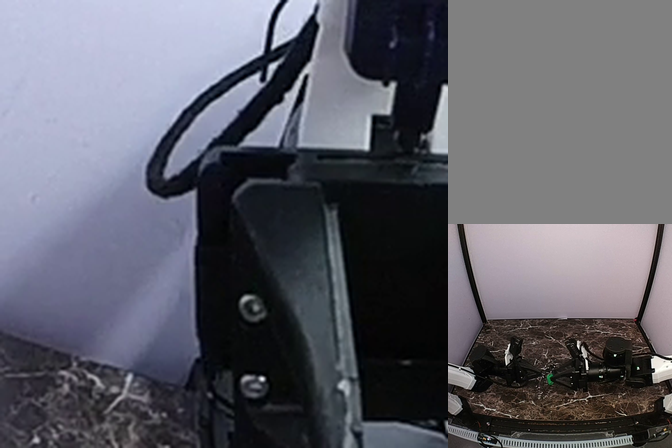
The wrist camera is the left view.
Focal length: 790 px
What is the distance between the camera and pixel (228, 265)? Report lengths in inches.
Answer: 7.9
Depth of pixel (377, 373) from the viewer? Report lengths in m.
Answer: 0.197
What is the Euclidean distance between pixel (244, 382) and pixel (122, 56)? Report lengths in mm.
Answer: 579
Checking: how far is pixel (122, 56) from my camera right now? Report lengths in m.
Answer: 0.727
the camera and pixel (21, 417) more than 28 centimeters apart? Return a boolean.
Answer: True
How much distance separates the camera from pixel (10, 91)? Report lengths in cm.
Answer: 73.2
